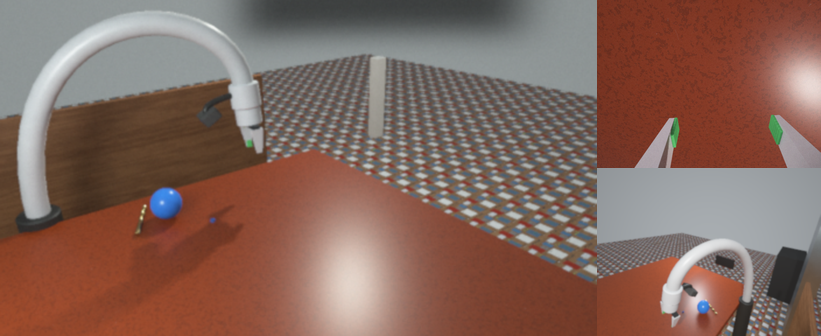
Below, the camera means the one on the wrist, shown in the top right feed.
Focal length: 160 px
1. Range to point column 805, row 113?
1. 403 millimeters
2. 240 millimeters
2.
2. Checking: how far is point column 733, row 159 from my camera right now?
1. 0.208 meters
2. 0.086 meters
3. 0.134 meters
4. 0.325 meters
4.
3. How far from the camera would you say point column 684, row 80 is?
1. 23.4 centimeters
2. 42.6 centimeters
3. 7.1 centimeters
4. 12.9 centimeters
1.
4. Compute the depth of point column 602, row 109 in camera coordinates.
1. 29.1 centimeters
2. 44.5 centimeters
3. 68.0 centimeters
1.
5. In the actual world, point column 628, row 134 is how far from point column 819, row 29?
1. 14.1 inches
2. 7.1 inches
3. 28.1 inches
1.
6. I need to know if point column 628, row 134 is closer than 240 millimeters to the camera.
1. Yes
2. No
2.
